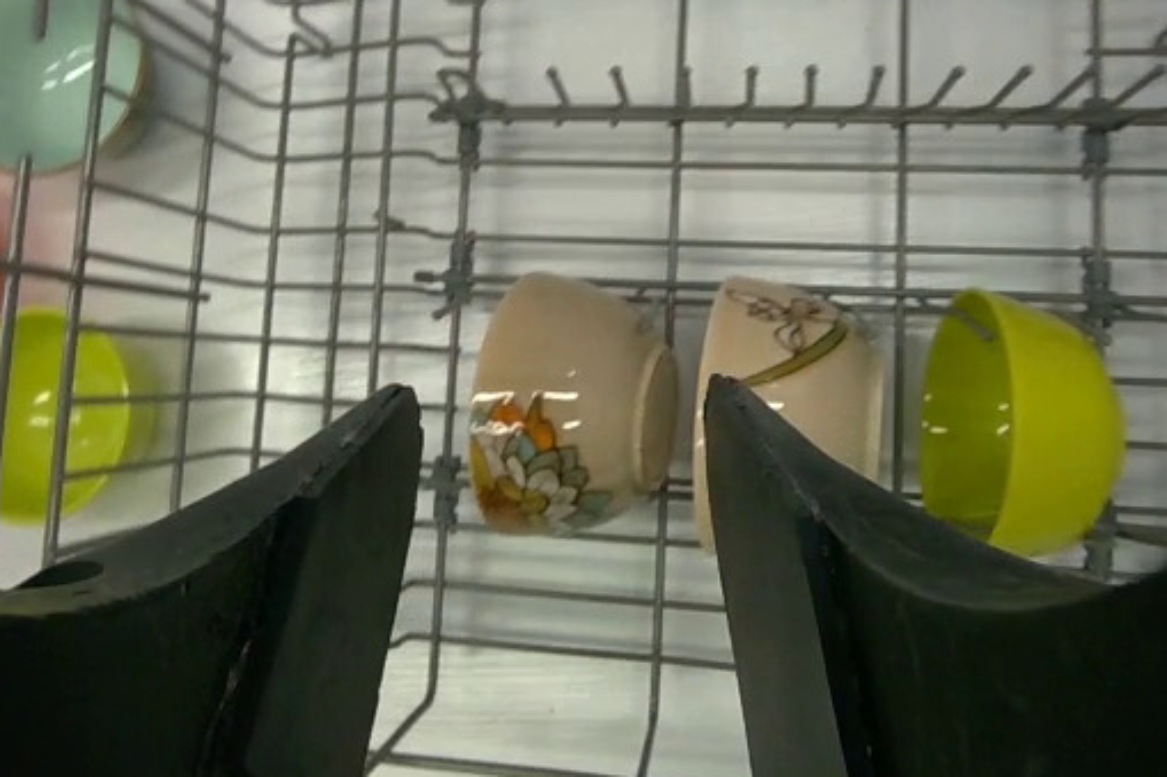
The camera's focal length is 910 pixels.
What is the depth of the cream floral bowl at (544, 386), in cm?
36.4
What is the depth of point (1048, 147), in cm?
43.5
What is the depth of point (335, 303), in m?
0.474
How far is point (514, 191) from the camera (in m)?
0.477
